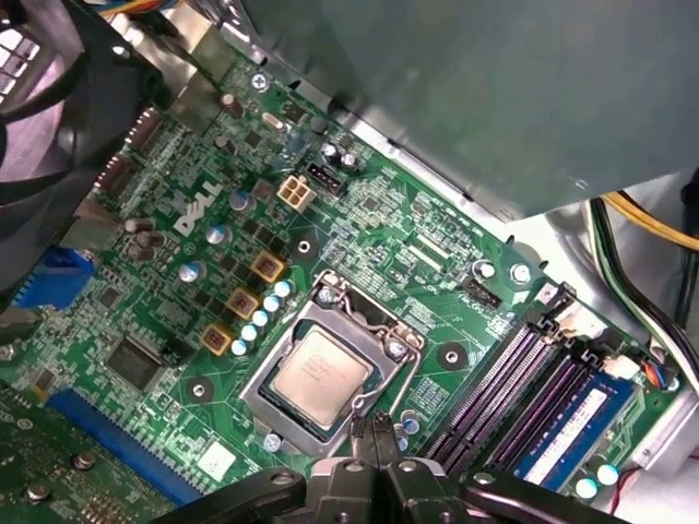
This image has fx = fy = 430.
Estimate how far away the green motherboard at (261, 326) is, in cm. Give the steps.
Actual size: about 16.0 cm
Edge pixels: (164, 463), (383, 156)
Apparent size = sqrt((383 - 164)^2 + (463 - 156)^2) = 377 px
Depth = focal length * actual size / apparent size = 430 * 16.0 / 377 = 18.2 cm
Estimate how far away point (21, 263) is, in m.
0.128
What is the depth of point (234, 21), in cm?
18.0
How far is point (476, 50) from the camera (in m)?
0.087
